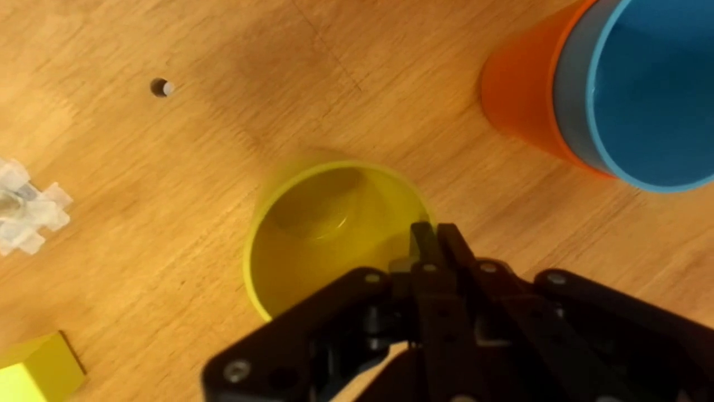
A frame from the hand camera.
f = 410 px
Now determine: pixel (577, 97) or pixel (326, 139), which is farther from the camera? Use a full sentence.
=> When pixel (577, 97) and pixel (326, 139) are compared by camera distance, the farther is pixel (326, 139).
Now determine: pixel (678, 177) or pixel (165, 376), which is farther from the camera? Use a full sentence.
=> When pixel (678, 177) and pixel (165, 376) are compared by camera distance, the farther is pixel (165, 376).
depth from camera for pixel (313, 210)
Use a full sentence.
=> From the viewpoint of this photo, pixel (313, 210) is 23.8 centimeters away.
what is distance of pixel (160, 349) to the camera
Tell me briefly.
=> The scene depth at pixel (160, 349) is 24.7 centimeters.
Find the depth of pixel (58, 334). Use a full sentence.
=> From the viewpoint of this photo, pixel (58, 334) is 23.3 centimeters away.
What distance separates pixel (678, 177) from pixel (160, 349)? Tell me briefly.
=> As the crow flies, pixel (678, 177) to pixel (160, 349) is 27.4 centimeters.
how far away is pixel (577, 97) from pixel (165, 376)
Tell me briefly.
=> Going straight from pixel (165, 376) to pixel (577, 97) covers 26.5 centimeters.
